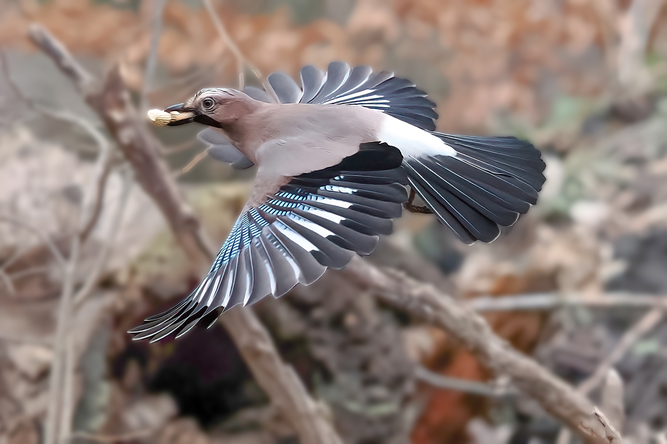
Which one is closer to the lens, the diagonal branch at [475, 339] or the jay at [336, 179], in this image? Looking at the diagonal branch at [475, 339] and the jay at [336, 179], the camera sits closer to the jay.
